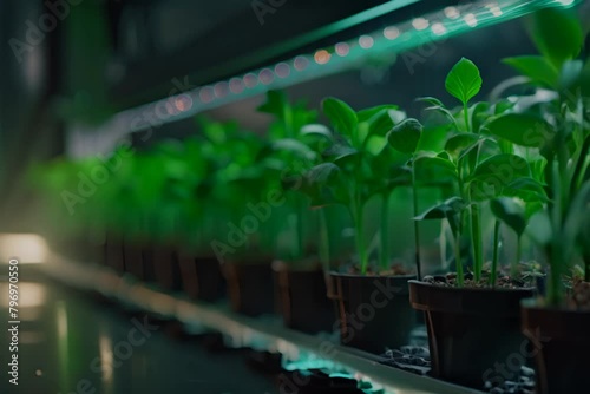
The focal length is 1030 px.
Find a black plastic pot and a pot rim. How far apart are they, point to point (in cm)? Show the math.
Black plastic pot: pixel (471, 330), depth ≈ 69.5 cm
Pot rim: pixel (471, 289), depth ≈ 68.2 cm
Gap in the image plane ≈ 2.9 cm
Depth gap = 69.5 - 68.2 = 1.3 cm
Distance = sqrt(gap in the image plane^2 + depth gap^2) = sqrt(2.9^2 + 1.3^2) = 3.2 cm
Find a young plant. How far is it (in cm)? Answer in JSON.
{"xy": [473, 169], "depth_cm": 72.0}
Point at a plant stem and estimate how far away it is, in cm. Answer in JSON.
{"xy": [417, 227], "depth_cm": 79.7}
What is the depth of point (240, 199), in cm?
115.5
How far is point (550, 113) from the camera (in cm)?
64.4
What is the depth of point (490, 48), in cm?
88.8
